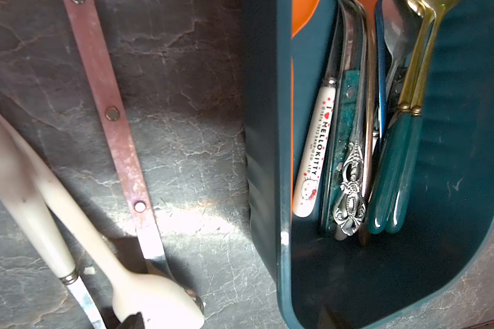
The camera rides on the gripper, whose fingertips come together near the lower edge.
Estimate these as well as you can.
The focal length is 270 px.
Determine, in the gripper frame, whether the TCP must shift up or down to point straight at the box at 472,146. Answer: Up
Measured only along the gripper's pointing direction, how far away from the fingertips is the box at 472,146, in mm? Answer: 102 millimeters
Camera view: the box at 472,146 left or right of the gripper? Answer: Right
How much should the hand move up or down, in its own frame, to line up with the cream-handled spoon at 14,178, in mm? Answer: Up 35 millimeters
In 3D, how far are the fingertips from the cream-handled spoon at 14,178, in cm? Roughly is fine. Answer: 11 centimeters
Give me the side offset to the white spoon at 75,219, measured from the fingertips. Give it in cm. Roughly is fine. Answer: Left 8 centimeters
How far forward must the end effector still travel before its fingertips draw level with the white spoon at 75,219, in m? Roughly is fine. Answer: 0.05 meters
